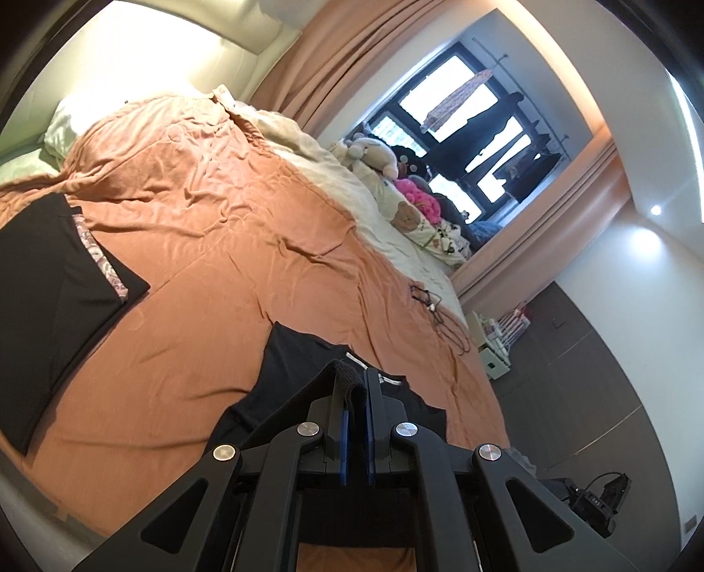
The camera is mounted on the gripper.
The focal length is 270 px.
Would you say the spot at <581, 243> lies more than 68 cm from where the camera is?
yes
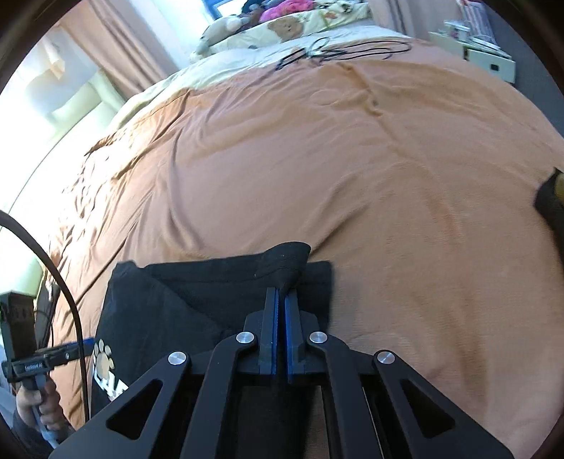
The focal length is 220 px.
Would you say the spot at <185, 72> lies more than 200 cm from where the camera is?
no
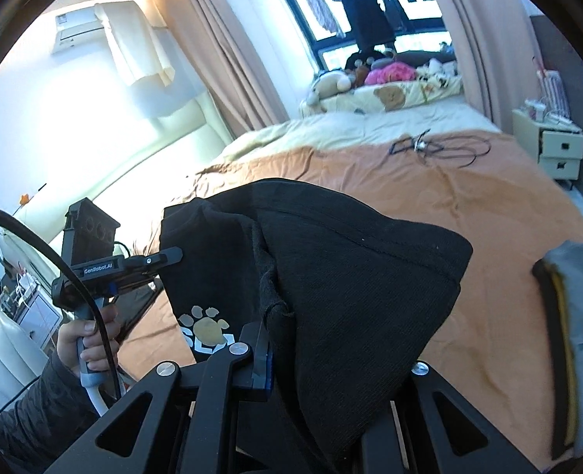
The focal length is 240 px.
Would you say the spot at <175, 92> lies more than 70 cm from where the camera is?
yes
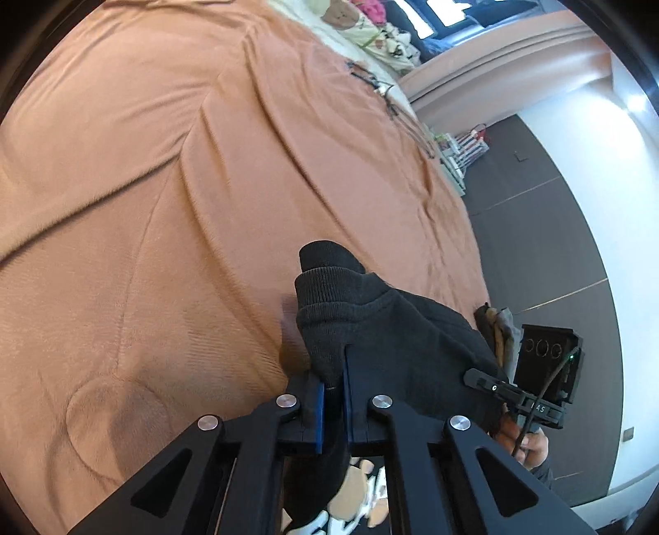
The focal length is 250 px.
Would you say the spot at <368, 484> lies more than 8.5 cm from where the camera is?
yes
